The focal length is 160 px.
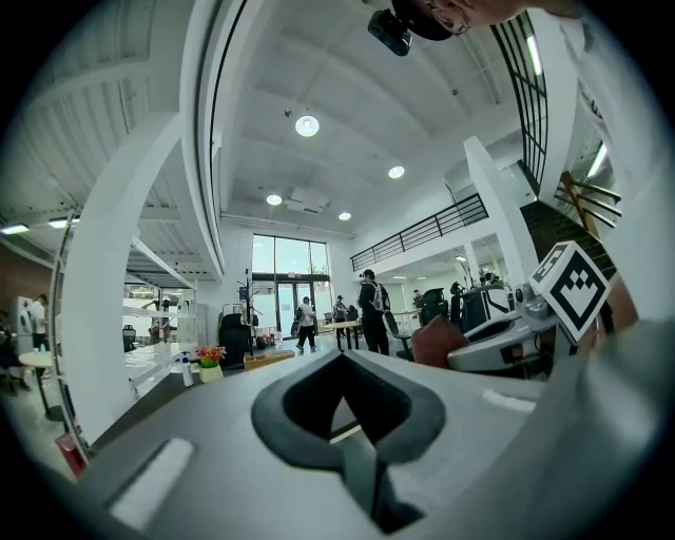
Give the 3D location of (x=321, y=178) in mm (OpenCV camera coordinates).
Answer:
(-593, -3092, 4897)

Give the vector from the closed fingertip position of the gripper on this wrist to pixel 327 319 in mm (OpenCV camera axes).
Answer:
(-477, 1981, 6315)

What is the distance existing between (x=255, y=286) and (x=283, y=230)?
102.25 inches

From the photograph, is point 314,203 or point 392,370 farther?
point 314,203

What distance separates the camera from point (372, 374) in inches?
2.93

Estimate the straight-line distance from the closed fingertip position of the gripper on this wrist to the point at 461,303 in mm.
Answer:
2710

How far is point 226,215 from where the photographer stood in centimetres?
481.1

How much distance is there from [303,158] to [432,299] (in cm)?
495.5

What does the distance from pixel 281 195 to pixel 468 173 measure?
6.283 m

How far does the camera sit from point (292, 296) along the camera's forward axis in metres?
6.099

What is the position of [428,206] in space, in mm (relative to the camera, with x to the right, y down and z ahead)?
(2944, -2105, 4587)

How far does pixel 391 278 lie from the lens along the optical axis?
6371 mm

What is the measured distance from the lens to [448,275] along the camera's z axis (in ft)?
15.491

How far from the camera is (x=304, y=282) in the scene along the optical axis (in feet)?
21.394

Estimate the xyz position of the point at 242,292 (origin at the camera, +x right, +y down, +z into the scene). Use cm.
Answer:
(-320.0, 74.3, 475.8)

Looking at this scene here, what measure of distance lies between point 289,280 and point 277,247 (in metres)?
1.432

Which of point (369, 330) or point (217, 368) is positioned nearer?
point (217, 368)

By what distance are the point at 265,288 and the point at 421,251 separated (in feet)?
18.264

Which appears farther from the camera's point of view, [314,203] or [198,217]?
[314,203]

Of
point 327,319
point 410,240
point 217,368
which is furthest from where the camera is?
point 327,319

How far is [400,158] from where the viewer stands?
13.959 feet

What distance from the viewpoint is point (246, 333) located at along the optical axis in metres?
1.592

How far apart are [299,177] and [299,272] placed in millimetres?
3627

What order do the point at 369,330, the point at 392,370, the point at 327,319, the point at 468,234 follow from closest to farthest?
the point at 392,370 < the point at 369,330 < the point at 468,234 < the point at 327,319

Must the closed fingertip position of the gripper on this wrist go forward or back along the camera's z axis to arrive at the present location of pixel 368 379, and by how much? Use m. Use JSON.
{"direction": "back", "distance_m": 0.032}

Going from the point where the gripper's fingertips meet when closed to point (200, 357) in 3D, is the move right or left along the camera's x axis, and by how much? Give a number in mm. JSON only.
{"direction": "left", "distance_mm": 704}

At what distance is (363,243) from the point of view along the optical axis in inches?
278.56
